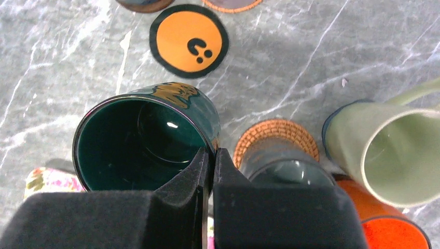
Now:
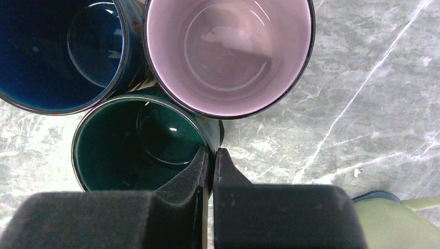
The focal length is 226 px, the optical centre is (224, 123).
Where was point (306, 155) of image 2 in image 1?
[300, 65]
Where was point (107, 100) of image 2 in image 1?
moved
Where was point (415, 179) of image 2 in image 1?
[395, 88]
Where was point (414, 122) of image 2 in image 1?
[393, 35]
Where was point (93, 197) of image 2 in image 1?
on the gripper
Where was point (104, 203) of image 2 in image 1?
on the gripper
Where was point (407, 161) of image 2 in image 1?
[388, 71]
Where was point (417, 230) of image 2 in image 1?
[390, 106]
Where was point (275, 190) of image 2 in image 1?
on the gripper
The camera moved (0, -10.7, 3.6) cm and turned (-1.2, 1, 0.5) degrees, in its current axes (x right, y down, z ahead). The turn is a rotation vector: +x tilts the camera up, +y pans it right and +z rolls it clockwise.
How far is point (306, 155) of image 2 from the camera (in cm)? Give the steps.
Same point in image 1: (300, 65)
Lens distortion: small
Corrected for the turn = (300, 65) rotated by (1.2, -1, -0.5) degrees = (296, 60)
Shift in y = 60 - 155 = -95 px
Pixels from centre = 60 - 123 = -63 px
Depth = (focal length * move down - pixels from centre * move ahead) / shift = (226 * (-10.7) - (-63) * 3.6) / (-95) = (-2418.2 - (-226.8)) / (-95) = -2191.4 / (-95) = 23.1 cm
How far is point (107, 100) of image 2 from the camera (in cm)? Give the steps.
Same point in image 1: it moved, so can't triangulate
Depth by eye ~ 12.8 cm
